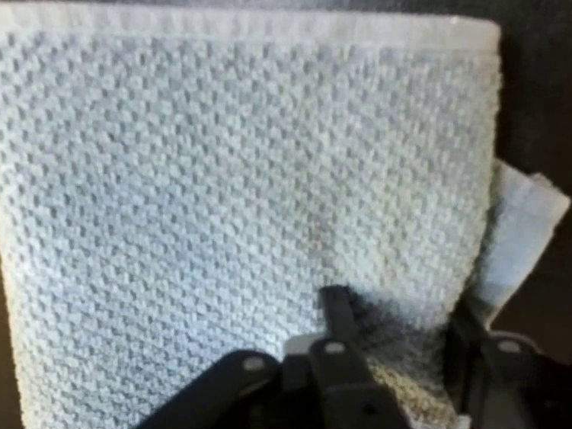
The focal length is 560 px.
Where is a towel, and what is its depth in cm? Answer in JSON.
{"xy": [238, 153], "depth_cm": 14.9}
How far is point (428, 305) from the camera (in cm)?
15.6
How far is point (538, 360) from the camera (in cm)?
12.4
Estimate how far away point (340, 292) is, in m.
0.159
